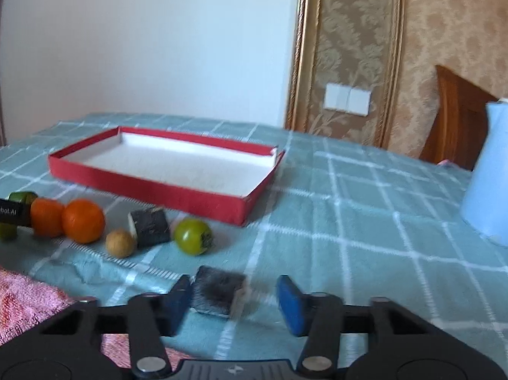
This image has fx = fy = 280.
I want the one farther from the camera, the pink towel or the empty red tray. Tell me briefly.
The empty red tray is the farther one.
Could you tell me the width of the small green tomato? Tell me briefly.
Something like 35 millimeters.
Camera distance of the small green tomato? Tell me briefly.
Estimated at 239 millimeters.
